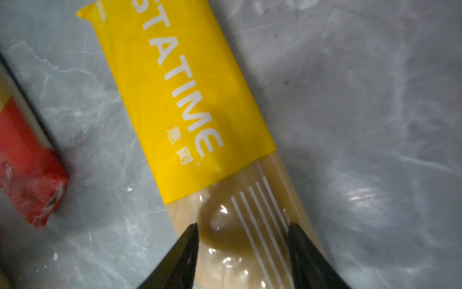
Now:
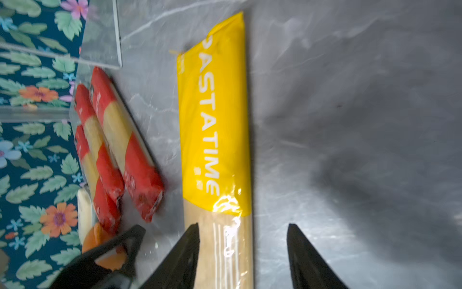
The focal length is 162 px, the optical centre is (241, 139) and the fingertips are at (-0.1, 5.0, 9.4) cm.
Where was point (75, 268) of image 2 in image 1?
out of view
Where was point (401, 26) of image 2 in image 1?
[345, 8]
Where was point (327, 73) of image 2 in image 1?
[277, 44]
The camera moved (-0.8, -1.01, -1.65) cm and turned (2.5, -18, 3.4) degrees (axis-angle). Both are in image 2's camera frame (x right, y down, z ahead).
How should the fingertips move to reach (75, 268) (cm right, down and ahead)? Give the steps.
Same point in image 1: out of view, so can't triangulate
Estimated depth ~ 17.1 cm
Right of the camera ~ -17.6 cm
Down from the camera ~ 12.8 cm
Offset = (right, down, depth) - fingertips = (-17.6, 12.8, 17.1) - (-0.1, 5.0, 9.4) = (-17.5, 7.8, 7.7) cm
If I closed now, would that point be between the fingertips? no
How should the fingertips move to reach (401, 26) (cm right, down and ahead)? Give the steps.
Same point in image 1: (345, 8)
Lens distortion: small
Without the rotation = (345, 8) rotated by (-2.5, 18, -3.4) degrees = (420, -27)
Shift in y = -27 - 26 = -53 px
Pixels from centre = -27 - 139 = -166 px
Depth = (focal length * move down - pixels from centre * move ahead) / shift = (162 * (-1.01) - (-166) * (-1.65)) / (-53) = (-163.62 - 273.9) / (-53) = -437.52 / (-53) = 8.3 cm
Right of the camera ~ 8.2 cm
Down from the camera ~ -5.4 cm
Offset = (right, down, depth) - fingertips = (8.2, -5.4, 8.3) - (-0.1, 5.0, 9.4) = (8.3, -10.4, -1.1) cm
If I closed now, would that point be between the fingertips? no
